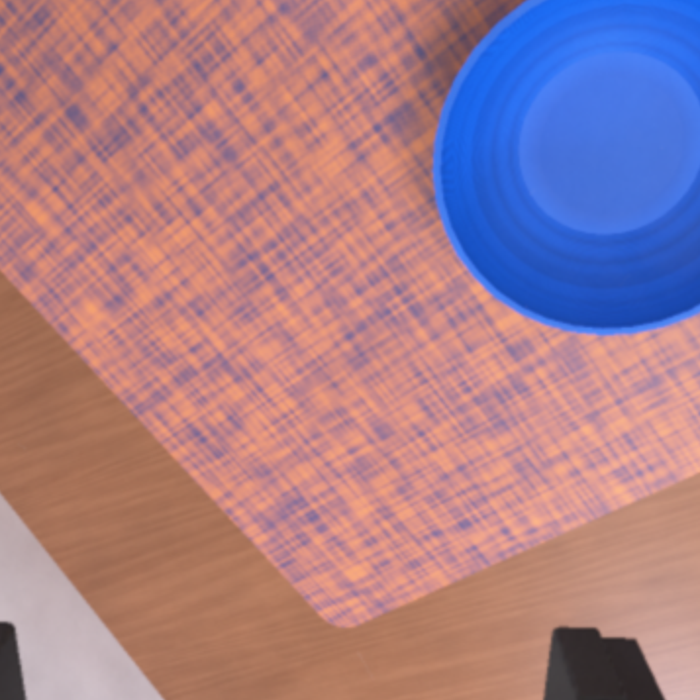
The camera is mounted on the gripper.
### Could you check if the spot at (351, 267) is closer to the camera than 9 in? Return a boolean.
false

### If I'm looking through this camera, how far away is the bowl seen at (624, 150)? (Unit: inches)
14.1 in

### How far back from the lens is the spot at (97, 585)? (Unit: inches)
21.7 in

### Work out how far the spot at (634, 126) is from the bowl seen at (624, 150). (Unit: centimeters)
1.0 cm

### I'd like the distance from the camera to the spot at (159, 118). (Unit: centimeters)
40.0 cm

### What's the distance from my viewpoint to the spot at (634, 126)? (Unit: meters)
0.354 m

